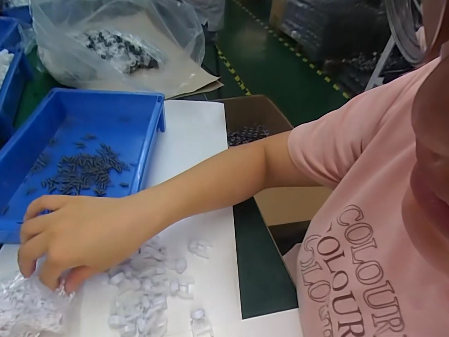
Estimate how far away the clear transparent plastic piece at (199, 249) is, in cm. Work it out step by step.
Edge pixels: (189, 242), (211, 248)
Physical span ≈ 3.1 cm
Apparent span = √((211 - 189)² + (248 - 242)²) = 23 px
Focal length ≈ 270 px
Distance = focal length × physical span / apparent span = 270 × 3.1 / 23 = 36.4 cm
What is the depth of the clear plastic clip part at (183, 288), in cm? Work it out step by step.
Edge pixels: (170, 283), (193, 283)
Physical span ≈ 2.9 cm
Apparent span = 193 - 170 = 23 px
Distance = focal length × physical span / apparent span = 270 × 2.9 / 23 = 34.0 cm
